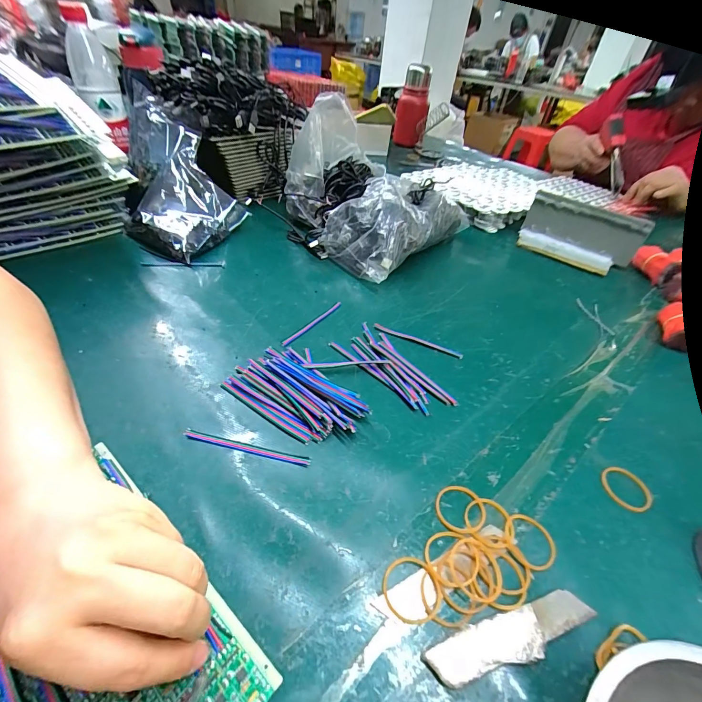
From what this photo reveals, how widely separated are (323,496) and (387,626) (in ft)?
0.266

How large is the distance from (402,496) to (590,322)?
0.339m

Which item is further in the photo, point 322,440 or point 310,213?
point 310,213

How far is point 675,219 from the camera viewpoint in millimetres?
734

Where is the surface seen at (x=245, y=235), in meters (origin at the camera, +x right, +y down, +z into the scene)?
(-0.164, -0.181, 0.539)

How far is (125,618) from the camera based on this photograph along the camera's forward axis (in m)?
0.137

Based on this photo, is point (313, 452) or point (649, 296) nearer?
point (313, 452)

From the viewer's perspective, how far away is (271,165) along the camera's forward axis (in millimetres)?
582

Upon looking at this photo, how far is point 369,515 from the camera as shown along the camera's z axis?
0.231 meters

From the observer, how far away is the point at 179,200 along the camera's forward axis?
0.471 meters

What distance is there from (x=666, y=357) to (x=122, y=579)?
51.6 cm

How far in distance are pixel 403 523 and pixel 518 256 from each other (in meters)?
0.490

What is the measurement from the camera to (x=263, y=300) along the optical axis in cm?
40.3

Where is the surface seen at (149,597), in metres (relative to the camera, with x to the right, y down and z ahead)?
(-0.082, 0.101, 0.141)

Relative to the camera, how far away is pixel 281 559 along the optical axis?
8.21 inches

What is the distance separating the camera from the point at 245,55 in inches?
47.73

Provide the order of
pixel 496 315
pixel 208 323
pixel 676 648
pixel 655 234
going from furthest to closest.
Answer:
pixel 655 234
pixel 496 315
pixel 208 323
pixel 676 648

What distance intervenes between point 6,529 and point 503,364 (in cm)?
37.8

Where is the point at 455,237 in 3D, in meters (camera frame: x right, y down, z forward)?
(0.182, -0.199, 0.603)

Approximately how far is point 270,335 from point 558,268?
0.451m

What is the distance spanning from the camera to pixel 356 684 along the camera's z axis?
0.564 ft

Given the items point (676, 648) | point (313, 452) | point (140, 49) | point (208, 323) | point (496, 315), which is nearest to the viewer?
point (676, 648)

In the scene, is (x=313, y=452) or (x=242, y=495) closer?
(x=242, y=495)
